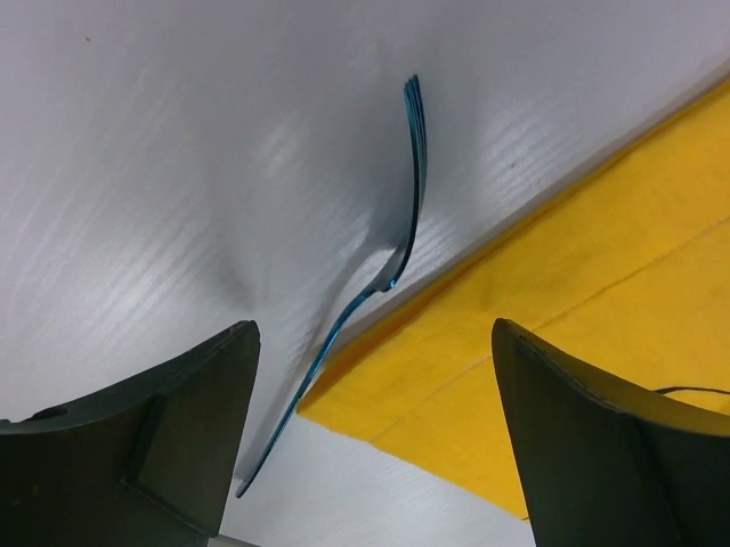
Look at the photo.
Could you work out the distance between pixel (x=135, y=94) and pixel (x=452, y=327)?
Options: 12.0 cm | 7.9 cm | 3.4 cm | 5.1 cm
12.0 cm
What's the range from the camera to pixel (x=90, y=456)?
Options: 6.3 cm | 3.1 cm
6.3 cm
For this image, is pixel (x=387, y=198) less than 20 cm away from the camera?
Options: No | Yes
Yes
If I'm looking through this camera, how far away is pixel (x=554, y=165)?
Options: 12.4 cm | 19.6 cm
12.4 cm
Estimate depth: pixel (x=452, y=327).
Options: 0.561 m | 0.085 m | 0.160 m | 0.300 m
0.160 m
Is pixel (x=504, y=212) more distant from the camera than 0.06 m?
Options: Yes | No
Yes
